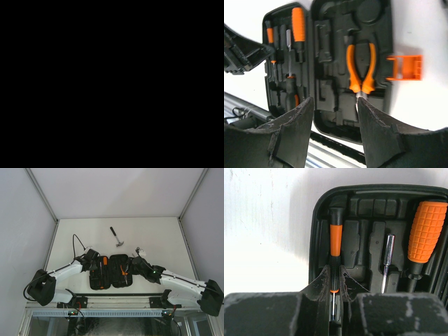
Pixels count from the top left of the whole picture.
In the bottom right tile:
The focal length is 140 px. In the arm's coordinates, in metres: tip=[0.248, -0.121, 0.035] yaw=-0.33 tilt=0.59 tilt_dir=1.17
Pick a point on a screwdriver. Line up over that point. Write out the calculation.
Screwdriver: at (336, 240)
Going straight down, the gripper lands at: (335, 269)
Offset right in the image ~ 0.001 m
Offset up in the image ~ 0.035 m
Image right, in the arm's axes = (cos(yaw), sin(yaw)) = (cos(-0.33), sin(-0.33)) = (0.946, -0.324)
Image up, in the arm's axes = (-sin(yaw), cos(yaw)) = (0.324, 0.946)
Move = offset right * image right + offset up * image up = 0.001 * (0.946, -0.324) + 0.035 * (0.324, 0.946) = (0.012, 0.033) m
Target = tip + move = (0.248, -0.121) + (0.012, 0.033) = (0.260, -0.088) m
Length of the move = sqrt(0.012**2 + 0.033**2) = 0.035 m
Lined up before moving (within 0.02 m)? 0.035 >= 0.02, so no
